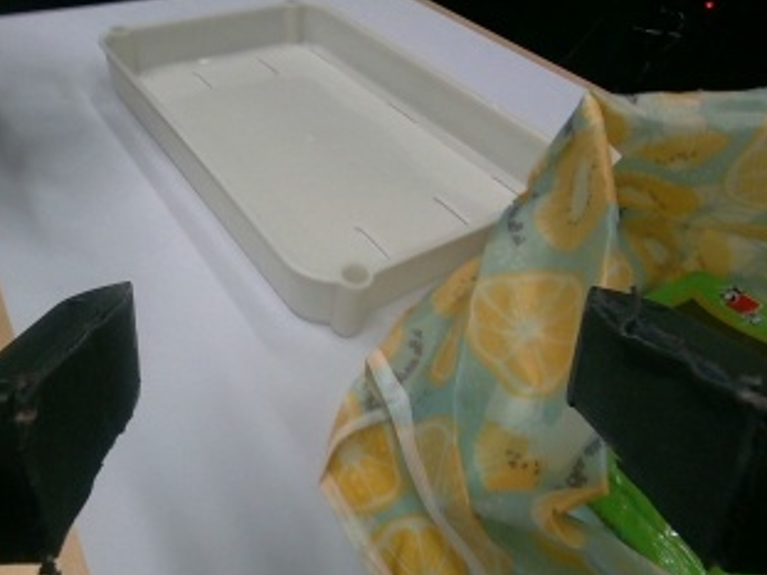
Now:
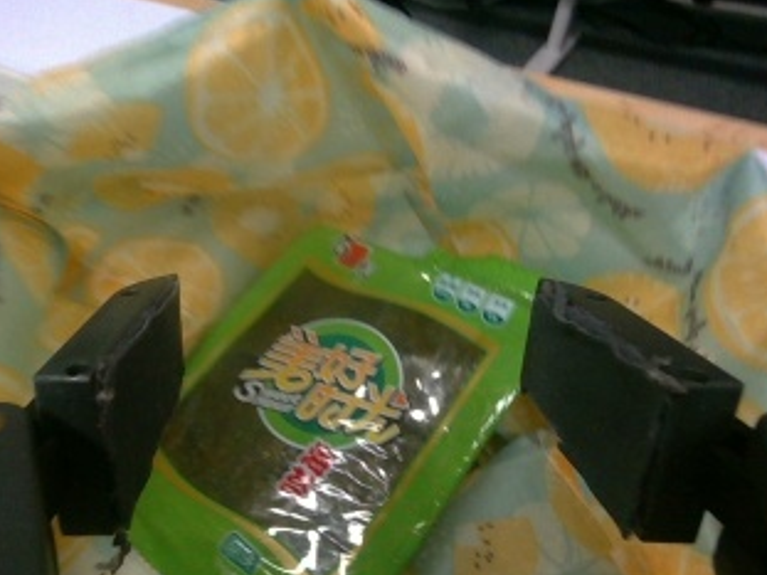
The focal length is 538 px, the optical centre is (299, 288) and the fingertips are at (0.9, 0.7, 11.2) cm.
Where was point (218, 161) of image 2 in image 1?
[713, 192]
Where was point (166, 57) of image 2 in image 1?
[751, 110]
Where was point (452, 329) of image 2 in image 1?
out of view
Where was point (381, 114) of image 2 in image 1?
out of view
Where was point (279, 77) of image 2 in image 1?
out of view
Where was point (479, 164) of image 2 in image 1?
out of view
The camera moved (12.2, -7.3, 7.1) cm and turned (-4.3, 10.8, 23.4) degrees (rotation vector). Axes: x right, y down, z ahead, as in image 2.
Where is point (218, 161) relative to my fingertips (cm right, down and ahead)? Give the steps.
In image 1: (713, 192)
Lens distortion: small
Without the rotation = (713, 192) rotated by (4.3, -10.8, -23.4) degrees = (510, 38)
Disparity in x = 510 - 218 = 292 px
Pixels from centre = 510 - 299 = 211 px
Depth = (focal length × move right - pixels from centre × move ahead) / disparity = (538 × 12.2 - 211 × 7.1) / 292 = (6563.6 - 1498.1) / 292 = 5065.5 / 292 = 17.3 cm
Right of the camera = (x - centre x) × depth / focal length = (218 - 299) × 17.3 / 538 = -2.6 cm
Down from the camera = (y - centre y) × depth / focal length = (161 - 288) × 17.3 / 538 = -4.1 cm
Offset = (right, down, depth) - fingertips = (-2.6, -4.1, 17.3) - (0.9, 0.7, 11.2) = (-3.5, -4.8, 6.1) cm
Between the fingers? no
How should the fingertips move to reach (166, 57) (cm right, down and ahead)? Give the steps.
In image 1: (751, 110)
Lens distortion: small
Without the rotation = (751, 110) rotated by (4.3, -10.8, -23.4) degrees = (513, -47)
Disparity in x = 513 - 166 = 347 px
Pixels from centre = 513 - 299 = 214 px
Depth = (focal length × move right - pixels from centre × move ahead) / disparity = (538 × 12.2 - 214 × 7.1) / 347 = (6563.6 - 1519.4) / 347 = 5044.2 / 347 = 14.5 cm
Right of the camera = (x - centre x) × depth / focal length = (166 - 299) × 14.5 / 538 = -3.6 cm
Down from the camera = (y - centre y) × depth / focal length = (57 - 288) × 14.5 / 538 = -6.2 cm
Offset = (right, down, depth) - fingertips = (-3.6, -6.2, 14.5) - (0.9, 0.7, 11.2) = (-4.5, -6.9, 3.3) cm
Between the fingers? no
